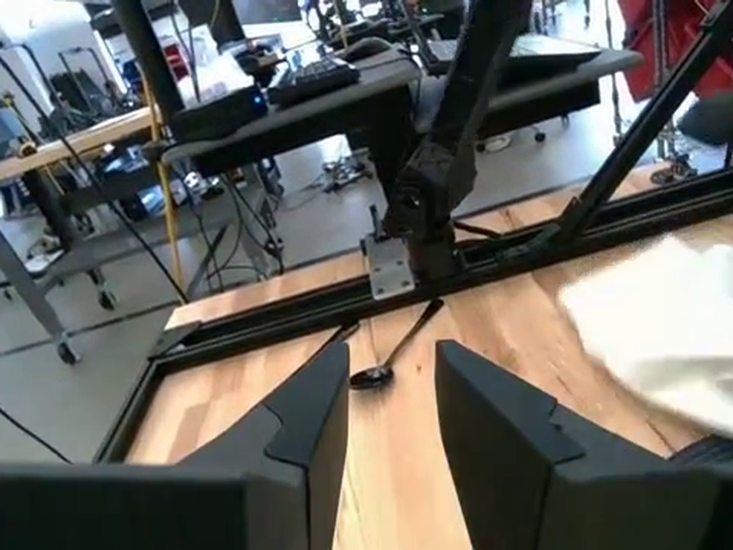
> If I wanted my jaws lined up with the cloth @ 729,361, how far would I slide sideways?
27.0 centimetres to the right
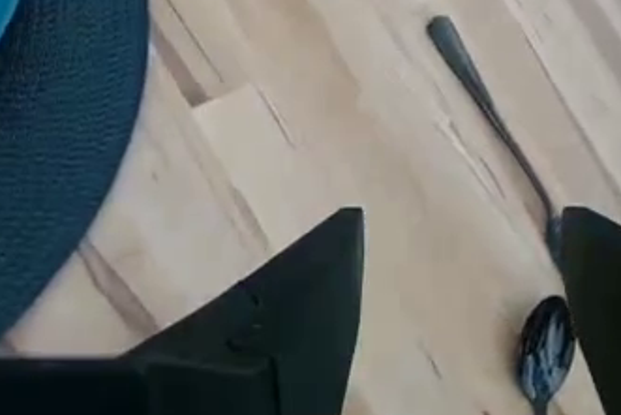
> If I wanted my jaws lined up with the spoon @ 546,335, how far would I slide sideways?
6.5 centimetres to the right
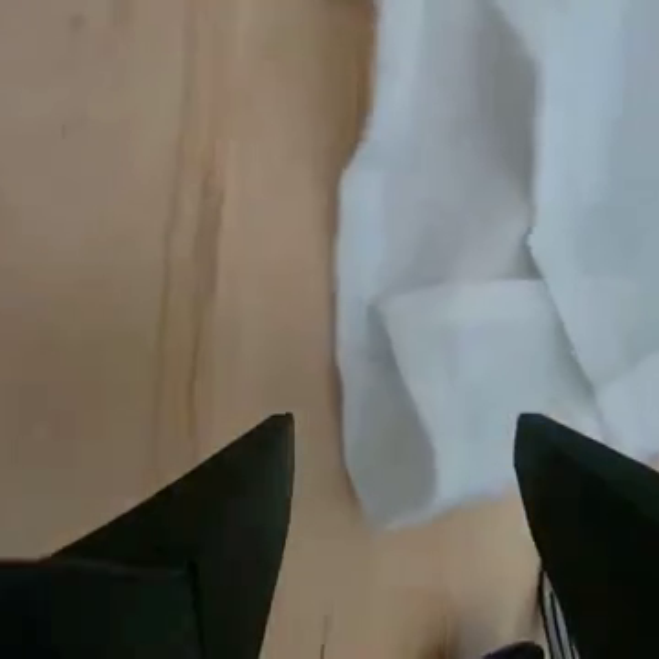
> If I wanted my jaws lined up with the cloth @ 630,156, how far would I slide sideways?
9.2 centimetres to the right
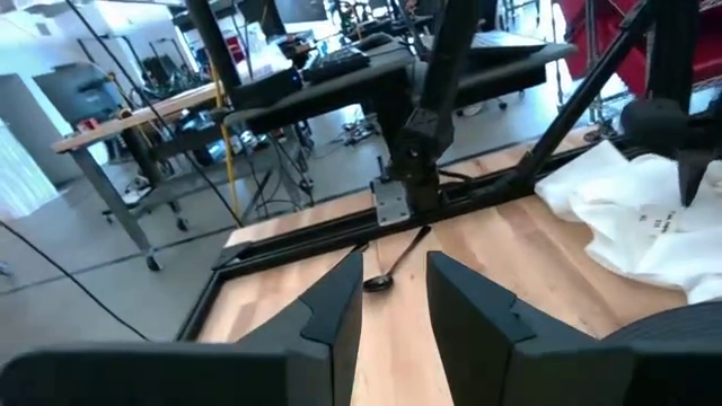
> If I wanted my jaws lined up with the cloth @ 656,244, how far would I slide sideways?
29.0 centimetres to the right
